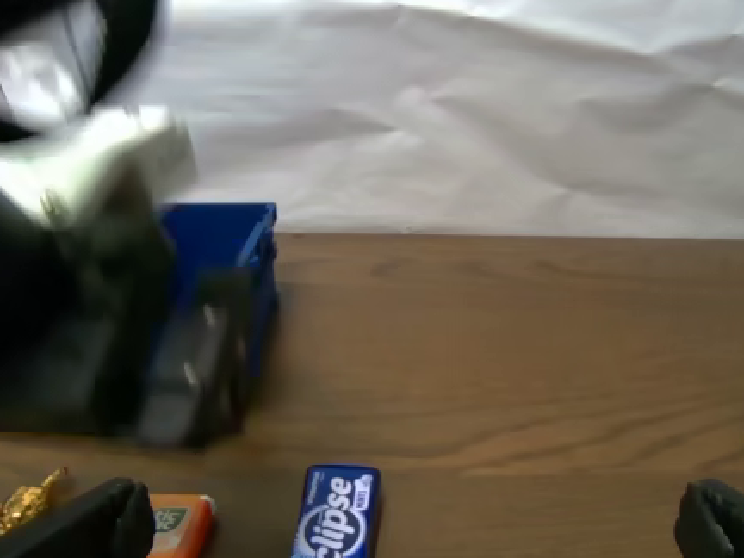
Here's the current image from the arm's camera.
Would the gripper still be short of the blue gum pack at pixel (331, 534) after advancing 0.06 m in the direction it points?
Yep
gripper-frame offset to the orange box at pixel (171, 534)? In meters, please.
To bring the fingertips to the orange box at pixel (171, 534), the gripper must move 0.121 m left, 0.147 m down and 0.108 m forward.
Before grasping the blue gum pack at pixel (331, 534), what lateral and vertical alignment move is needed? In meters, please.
In the plane at right angles to the fingers, the tool must move to align with the blue gum pack at pixel (331, 534) by 0.045 m left and 0.144 m down.
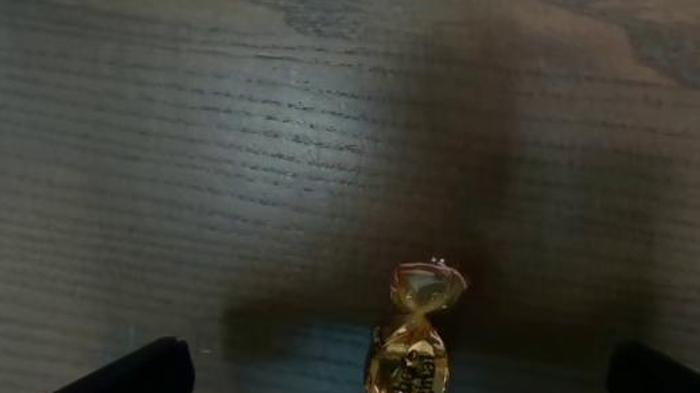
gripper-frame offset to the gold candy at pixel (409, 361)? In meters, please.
To bring the fingertips to the gold candy at pixel (409, 361), the gripper must move 0.000 m left, 0.006 m down and 0.001 m back.
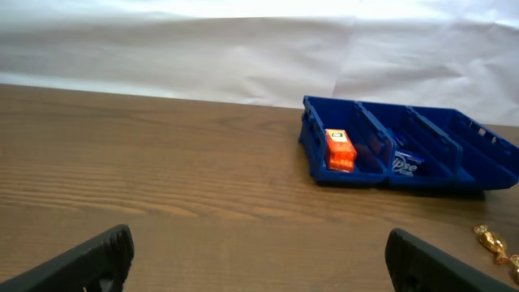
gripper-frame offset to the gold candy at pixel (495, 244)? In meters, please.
To bring the fingertips to the gold candy at pixel (495, 244), the gripper must move 0.282 m right, 0.173 m down and 0.178 m forward.
